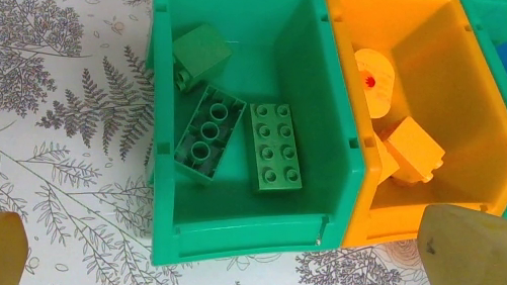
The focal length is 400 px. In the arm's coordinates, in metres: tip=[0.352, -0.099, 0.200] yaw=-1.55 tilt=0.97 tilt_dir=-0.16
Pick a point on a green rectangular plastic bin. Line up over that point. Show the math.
Green rectangular plastic bin: pixel (272, 20)
Going straight down, the gripper lands at: (154, 267)
Error right in the image: about 0.079 m
Error up in the image: about 0.175 m
Image right, in the arm's axes = (cos(yaw), sin(yaw)) = (cos(-1.55), sin(-1.55)) = (0.021, -1.000)
Image up, in the arm's axes = (-sin(yaw), cos(yaw)) = (1.000, 0.021)
Move = error right * image right + error up * image up = 0.079 * (0.021, -1.000) + 0.175 * (1.000, 0.021) = (0.177, -0.075) m
New position = tip + move = (0.352, -0.099) + (0.177, -0.075) = (0.529, -0.174) m
Length of the move = sqrt(0.177^2 + (-0.075)^2) = 0.192 m
Lined up before moving (within 0.02 m)? 0.192 >= 0.02, so no
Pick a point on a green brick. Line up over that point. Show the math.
Green brick: pixel (218, 113)
Going straight down, the gripper lands at: (154, 267)
Error right in the image: about 0.040 m
Error up in the image: about 0.103 m
Image right, in the arm's axes = (cos(yaw), sin(yaw)) = (cos(-1.55), sin(-1.55)) = (0.021, -1.000)
Image up, in the arm's axes = (-sin(yaw), cos(yaw)) = (1.000, 0.021)
Move = error right * image right + error up * image up = 0.040 * (0.021, -1.000) + 0.103 * (1.000, 0.021) = (0.104, -0.038) m
New position = tip + move = (0.352, -0.099) + (0.104, -0.038) = (0.456, -0.137) m
Length of the move = sqrt(0.104^2 + (-0.038)^2) = 0.111 m
Lined up before moving (within 0.02 m)? 0.111 >= 0.02, so no
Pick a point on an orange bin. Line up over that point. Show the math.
Orange bin: pixel (445, 88)
Going straight down, the gripper lands at: (154, 267)
Error right in the image: about 0.219 m
Error up in the image: about 0.128 m
Image right, in the arm's axes = (cos(yaw), sin(yaw)) = (cos(-1.55), sin(-1.55)) = (0.021, -1.000)
Image up, in the arm's axes = (-sin(yaw), cos(yaw)) = (1.000, 0.021)
Move = error right * image right + error up * image up = 0.219 * (0.021, -1.000) + 0.128 * (1.000, 0.021) = (0.133, -0.216) m
New position = tip + move = (0.352, -0.099) + (0.133, -0.216) = (0.485, -0.315) m
Length of the move = sqrt(0.133^2 + (-0.216)^2) = 0.254 m
Lined up before moving (within 0.02 m)? 0.254 >= 0.02, so no
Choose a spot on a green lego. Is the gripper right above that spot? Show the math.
Green lego: pixel (202, 53)
Going straight down, the gripper lands at: (154, 267)
Error right in the image: about 0.025 m
Error up in the image: about 0.143 m
Image right, in the arm's axes = (cos(yaw), sin(yaw)) = (cos(-1.55), sin(-1.55)) = (0.021, -1.000)
Image up, in the arm's axes = (-sin(yaw), cos(yaw)) = (1.000, 0.021)
Move = error right * image right + error up * image up = 0.025 * (0.021, -1.000) + 0.143 * (1.000, 0.021) = (0.144, -0.022) m
New position = tip + move = (0.352, -0.099) + (0.144, -0.022) = (0.496, -0.121) m
Length of the move = sqrt(0.144^2 + (-0.022)^2) = 0.146 m
Lined up (within 0.02 m)? 0.146 >= 0.02, so no
